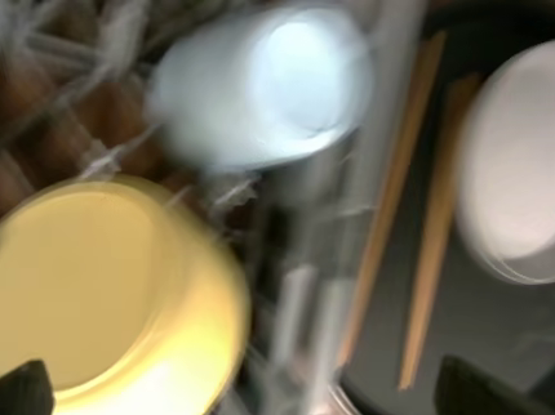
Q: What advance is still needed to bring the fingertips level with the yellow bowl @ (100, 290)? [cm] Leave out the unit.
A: 5.4
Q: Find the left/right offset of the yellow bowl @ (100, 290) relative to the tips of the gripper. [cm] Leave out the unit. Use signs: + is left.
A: 5.1
